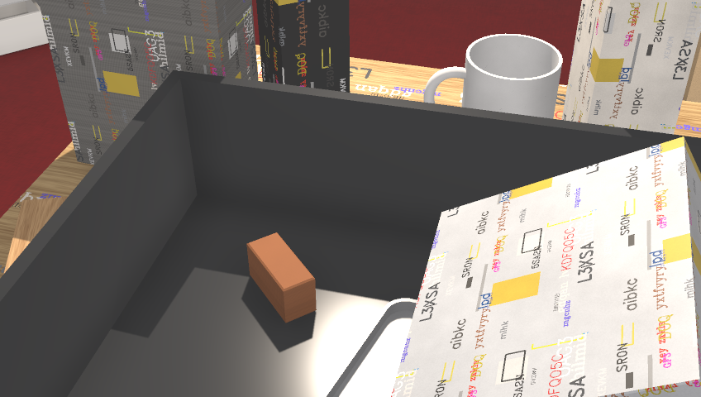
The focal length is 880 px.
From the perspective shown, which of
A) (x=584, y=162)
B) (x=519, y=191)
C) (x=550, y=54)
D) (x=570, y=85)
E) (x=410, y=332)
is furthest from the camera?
(x=550, y=54)

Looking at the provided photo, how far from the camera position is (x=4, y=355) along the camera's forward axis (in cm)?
50.9

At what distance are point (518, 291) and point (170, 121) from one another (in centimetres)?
31.9

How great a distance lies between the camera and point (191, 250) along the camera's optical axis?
70.8 centimetres

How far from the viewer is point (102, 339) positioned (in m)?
0.630

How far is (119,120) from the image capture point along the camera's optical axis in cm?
76.3

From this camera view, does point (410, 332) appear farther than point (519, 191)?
No

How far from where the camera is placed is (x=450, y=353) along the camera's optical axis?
50.2 centimetres

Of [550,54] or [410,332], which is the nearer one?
[410,332]

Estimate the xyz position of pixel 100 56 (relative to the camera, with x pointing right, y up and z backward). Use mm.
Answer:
(-208, 118, -727)

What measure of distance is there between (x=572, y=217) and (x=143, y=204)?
0.318 meters

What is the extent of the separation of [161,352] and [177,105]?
0.198 m

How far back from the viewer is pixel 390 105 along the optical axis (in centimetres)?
65.9

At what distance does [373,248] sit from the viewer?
0.708m

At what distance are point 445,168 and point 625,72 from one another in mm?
152

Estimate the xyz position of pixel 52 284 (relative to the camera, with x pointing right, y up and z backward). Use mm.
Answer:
(-187, -54, -550)

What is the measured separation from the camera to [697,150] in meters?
0.617

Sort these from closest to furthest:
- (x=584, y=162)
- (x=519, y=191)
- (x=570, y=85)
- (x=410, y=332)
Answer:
(x=410, y=332)
(x=519, y=191)
(x=584, y=162)
(x=570, y=85)

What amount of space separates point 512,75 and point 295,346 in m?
0.368

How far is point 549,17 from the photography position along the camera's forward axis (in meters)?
2.558

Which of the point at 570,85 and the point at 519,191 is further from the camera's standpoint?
the point at 570,85

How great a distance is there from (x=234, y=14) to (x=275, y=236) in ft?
0.598

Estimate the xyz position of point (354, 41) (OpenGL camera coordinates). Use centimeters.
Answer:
(1.0, 43.8, -244.8)
